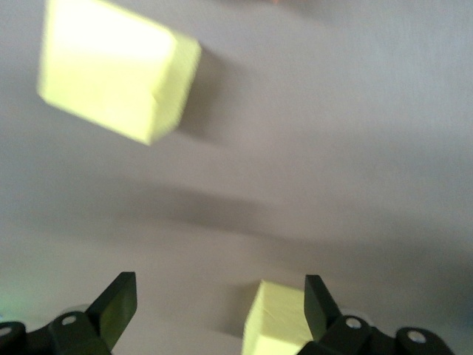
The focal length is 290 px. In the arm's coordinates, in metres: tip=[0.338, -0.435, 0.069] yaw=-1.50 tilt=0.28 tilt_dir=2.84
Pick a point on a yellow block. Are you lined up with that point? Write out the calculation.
Yellow block: at (115, 69)
Spot straight below the gripper: (236, 223)
Gap right in the picture: about -0.054 m
Gap up in the picture: about 0.119 m
Picture right, in the arm's axes = (cos(yaw), sin(yaw)) = (cos(-1.50), sin(-1.50)) = (0.071, -0.997)
Picture up, in the arm's axes = (-sin(yaw), cos(yaw)) = (0.997, 0.071)
Move = gap right * picture right + gap up * picture up = -0.054 * (0.071, -0.997) + 0.119 * (0.997, 0.071) = (0.115, 0.062) m
New position = tip + move = (0.338, -0.435) + (0.115, 0.062) = (0.453, -0.373) m
Length of the move = sqrt(0.115^2 + 0.062^2) = 0.131 m
Lined up (within 0.02 m)? 0.131 >= 0.02, so no
